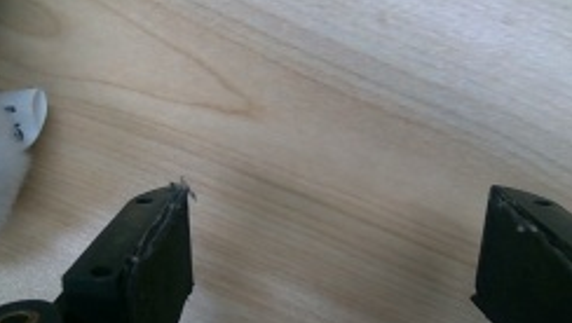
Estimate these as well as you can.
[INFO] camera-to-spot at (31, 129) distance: 116 mm
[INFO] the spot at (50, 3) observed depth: 120 mm
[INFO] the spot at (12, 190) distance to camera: 107 mm
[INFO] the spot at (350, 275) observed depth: 114 mm
